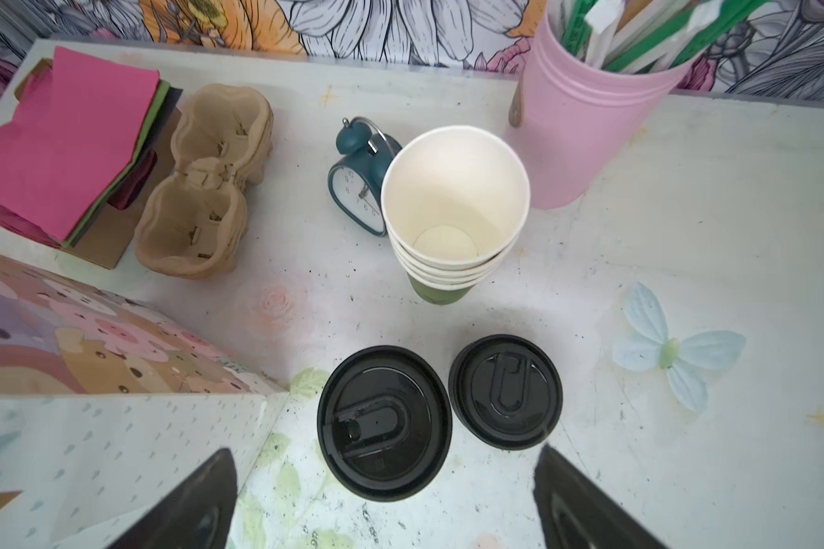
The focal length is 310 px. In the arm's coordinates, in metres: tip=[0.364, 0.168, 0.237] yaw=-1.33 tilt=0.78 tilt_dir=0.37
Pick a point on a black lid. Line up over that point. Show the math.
Black lid: at (382, 416)
Going straight down, the gripper lands at: (402, 428)
Offset right in the image: about -0.013 m
Offset up in the image: about 0.006 m
Image right, in the arm's axes = (cos(yaw), sin(yaw)) = (cos(-1.33), sin(-1.33)) = (0.238, -0.971)
Image up, in the arm's axes = (-sin(yaw), cos(yaw)) = (0.971, 0.238)
Move = offset right * image right + offset up * image up = -0.013 * (0.238, -0.971) + 0.006 * (0.971, 0.238) = (0.003, 0.014) m
Target = tip + move = (0.364, 0.168) + (0.003, 0.014) = (0.367, 0.182) m
Length of the move = sqrt(0.003^2 + 0.014^2) = 0.014 m
Lined up before the move (within 0.02 m)? 0.014 < 0.02, so yes
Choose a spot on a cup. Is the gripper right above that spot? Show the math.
Cup: at (454, 187)
Going straight down, the gripper lands at: (402, 428)
Offset right in the image: about 0.040 m
Offset up in the image: about 0.151 m
Image right, in the arm's axes = (cos(yaw), sin(yaw)) = (cos(-1.33), sin(-1.33)) = (0.238, -0.971)
Image up, in the arm's axes = (-sin(yaw), cos(yaw)) = (0.971, 0.238)
Move = offset right * image right + offset up * image up = 0.040 * (0.238, -0.971) + 0.151 * (0.971, 0.238) = (0.156, -0.003) m
Target = tip + move = (0.364, 0.168) + (0.156, -0.003) = (0.520, 0.165) m
Length of the move = sqrt(0.156^2 + (-0.003)^2) = 0.156 m
Lined up (within 0.02 m)? 0.156 >= 0.02, so no
